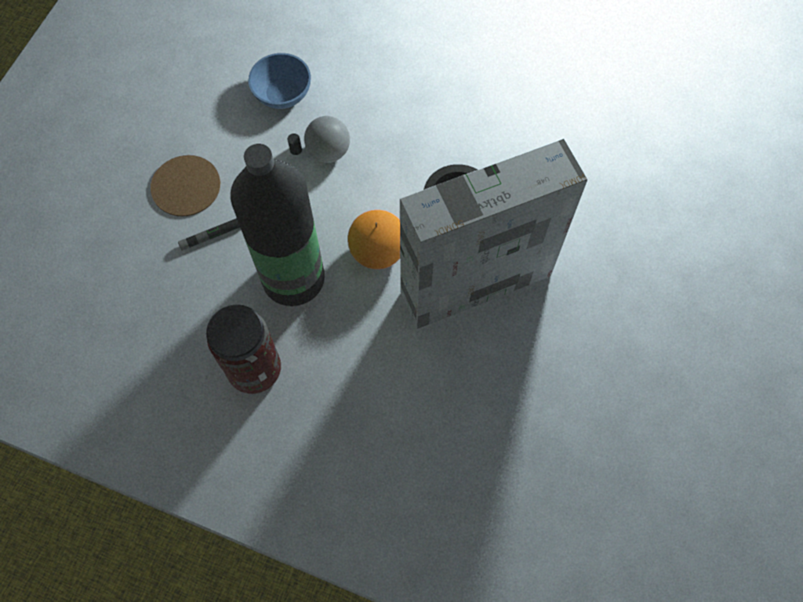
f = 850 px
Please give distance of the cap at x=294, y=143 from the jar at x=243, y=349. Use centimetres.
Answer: My estimate is 37.4cm.
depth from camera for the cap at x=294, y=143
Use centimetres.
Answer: About 123.6cm.
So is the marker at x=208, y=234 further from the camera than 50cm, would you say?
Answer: yes
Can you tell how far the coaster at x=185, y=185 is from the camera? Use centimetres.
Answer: The depth is 124.0cm.
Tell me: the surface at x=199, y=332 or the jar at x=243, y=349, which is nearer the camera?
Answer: The nearer one is the jar at x=243, y=349.
